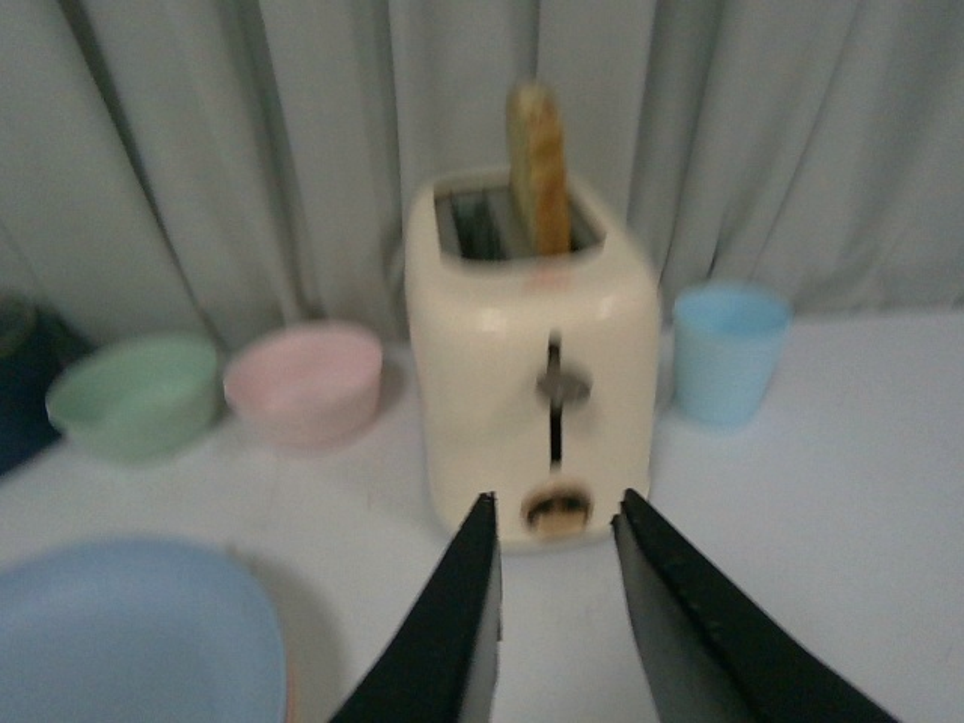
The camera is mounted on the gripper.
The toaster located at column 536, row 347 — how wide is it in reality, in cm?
~11.9 cm
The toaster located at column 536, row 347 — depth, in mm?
~268 mm
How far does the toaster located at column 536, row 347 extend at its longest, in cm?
~17.3 cm
